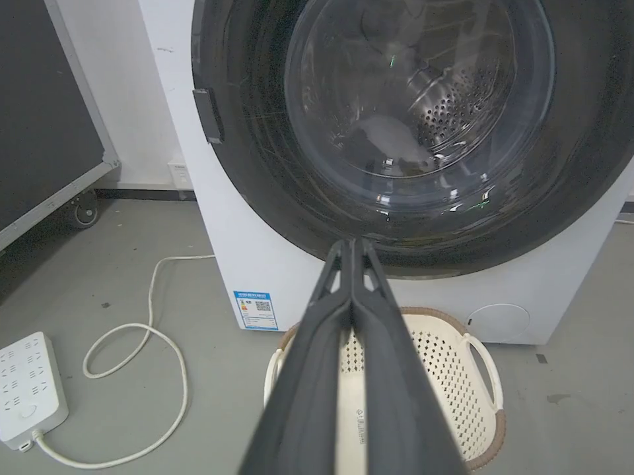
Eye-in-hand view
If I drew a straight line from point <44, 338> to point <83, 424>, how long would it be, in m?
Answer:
0.243 metres.
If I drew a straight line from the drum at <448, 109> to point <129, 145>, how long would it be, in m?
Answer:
1.095 metres.
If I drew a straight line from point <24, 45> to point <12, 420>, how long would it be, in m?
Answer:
0.859 metres.
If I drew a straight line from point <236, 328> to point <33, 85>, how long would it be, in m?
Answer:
0.825 metres.
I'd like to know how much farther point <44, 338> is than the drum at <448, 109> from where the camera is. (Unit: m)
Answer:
0.341 metres.
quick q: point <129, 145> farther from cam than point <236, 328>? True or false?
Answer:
True.
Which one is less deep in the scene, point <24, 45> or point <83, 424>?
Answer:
Point <83, 424>.
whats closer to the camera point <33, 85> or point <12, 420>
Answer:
Point <12, 420>.
